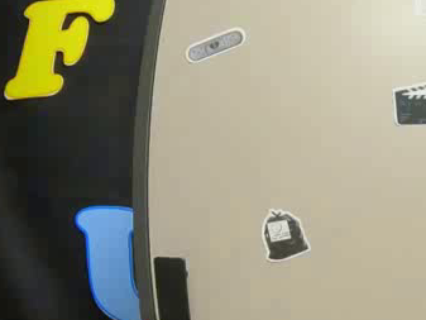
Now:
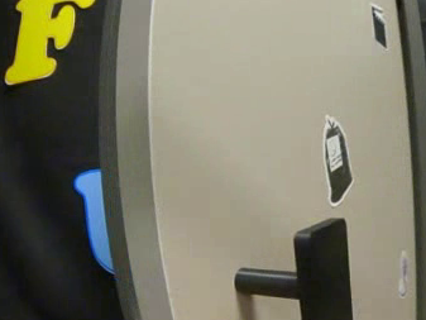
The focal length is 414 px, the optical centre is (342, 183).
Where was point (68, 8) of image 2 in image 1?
[82, 20]
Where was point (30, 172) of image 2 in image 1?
[24, 200]
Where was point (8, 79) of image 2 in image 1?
[8, 92]
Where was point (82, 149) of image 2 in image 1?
[86, 181]
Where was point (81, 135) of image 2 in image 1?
[84, 166]
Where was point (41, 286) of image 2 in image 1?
out of view
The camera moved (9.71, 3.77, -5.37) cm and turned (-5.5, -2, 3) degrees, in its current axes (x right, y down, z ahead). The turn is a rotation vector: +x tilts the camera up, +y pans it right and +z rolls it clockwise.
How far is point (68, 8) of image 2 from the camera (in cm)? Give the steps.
Match in image 1: (82, 20)
Lens distortion: too large to triangulate
Depth ~ 79.1 cm
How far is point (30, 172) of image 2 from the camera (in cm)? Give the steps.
Match in image 1: (24, 200)
Lens distortion: too large to triangulate
Depth ~ 78.4 cm
